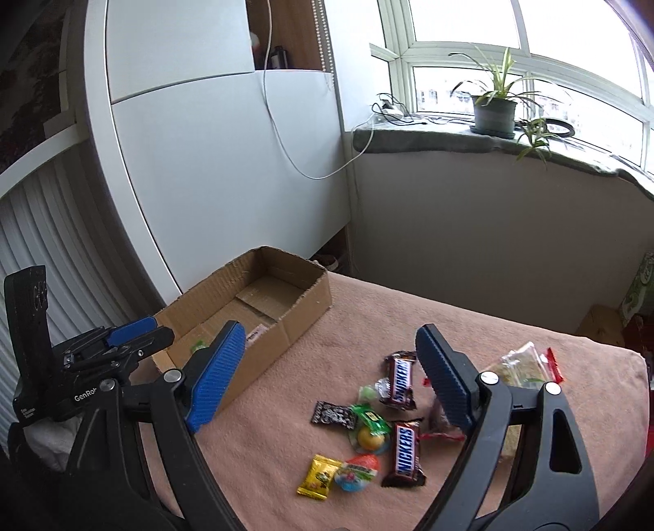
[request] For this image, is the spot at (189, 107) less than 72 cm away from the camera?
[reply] Yep
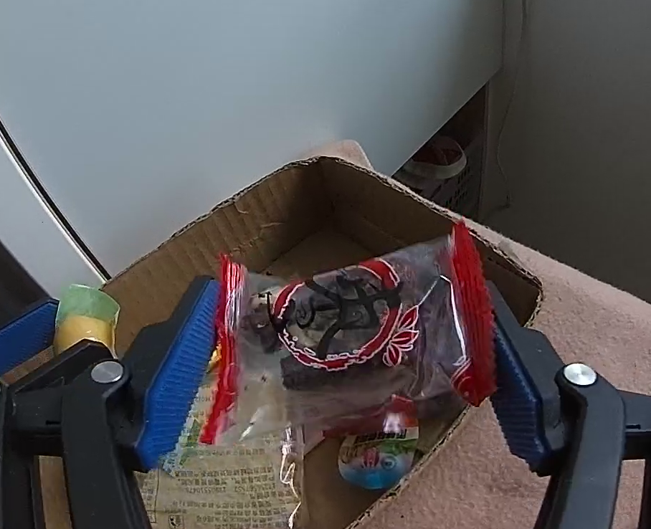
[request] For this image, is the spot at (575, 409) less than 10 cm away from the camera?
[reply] Yep
